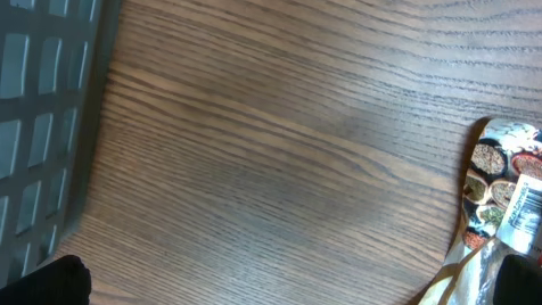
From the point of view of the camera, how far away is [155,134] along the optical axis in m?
0.251

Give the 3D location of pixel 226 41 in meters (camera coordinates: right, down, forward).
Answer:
(-0.028, -0.070, 0.232)

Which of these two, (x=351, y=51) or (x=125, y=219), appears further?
(x=125, y=219)

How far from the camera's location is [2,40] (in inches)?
5.72

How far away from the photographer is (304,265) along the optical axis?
0.831ft

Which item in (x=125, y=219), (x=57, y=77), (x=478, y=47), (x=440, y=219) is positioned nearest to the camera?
(x=57, y=77)

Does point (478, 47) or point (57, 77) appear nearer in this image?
point (57, 77)

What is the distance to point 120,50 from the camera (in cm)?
24.4

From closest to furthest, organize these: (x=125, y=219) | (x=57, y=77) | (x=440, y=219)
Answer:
(x=57, y=77) → (x=440, y=219) → (x=125, y=219)

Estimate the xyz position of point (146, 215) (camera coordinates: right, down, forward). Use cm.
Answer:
(-8.8, 4.5, 26.5)

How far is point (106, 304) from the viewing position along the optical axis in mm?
286

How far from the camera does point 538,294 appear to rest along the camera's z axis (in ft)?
0.193

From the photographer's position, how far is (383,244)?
0.793 ft

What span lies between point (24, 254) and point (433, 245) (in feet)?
0.791

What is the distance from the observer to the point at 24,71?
6.42 inches

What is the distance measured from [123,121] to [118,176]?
0.040 metres

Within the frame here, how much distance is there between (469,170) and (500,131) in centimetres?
2.8

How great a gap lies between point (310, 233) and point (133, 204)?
0.411ft

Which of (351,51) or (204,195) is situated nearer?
(351,51)

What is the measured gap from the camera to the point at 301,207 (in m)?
0.245

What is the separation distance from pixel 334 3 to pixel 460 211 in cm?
15.1

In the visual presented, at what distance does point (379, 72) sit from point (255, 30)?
0.080m

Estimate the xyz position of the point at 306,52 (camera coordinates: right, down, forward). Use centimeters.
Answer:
(2.2, -6.1, 22.6)
